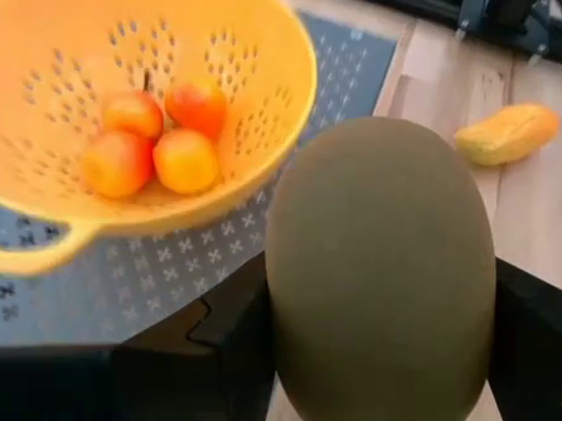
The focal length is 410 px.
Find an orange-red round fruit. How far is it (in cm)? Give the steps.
Position in the image: (117, 163)
Edges: (117, 130), (117, 197)
Size in the image = 197 - 130 = 67 px
Actual size ~ 3.2 cm
Depth = focal length * actual size / size in the image = 410 * 3.2 / 67 = 19.6 cm
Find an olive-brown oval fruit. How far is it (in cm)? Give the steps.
Position in the image: (381, 255)
Edges: (267, 269), (493, 269)
Size in the image = 493 - 267 = 226 px
Actual size ~ 4.5 cm
Depth = focal length * actual size / size in the image = 410 * 4.5 / 226 = 8.2 cm
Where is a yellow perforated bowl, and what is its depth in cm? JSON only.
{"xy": [56, 42], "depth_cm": 20.1}
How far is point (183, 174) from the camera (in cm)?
19.2
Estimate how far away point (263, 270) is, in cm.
8.8
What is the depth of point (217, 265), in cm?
20.4
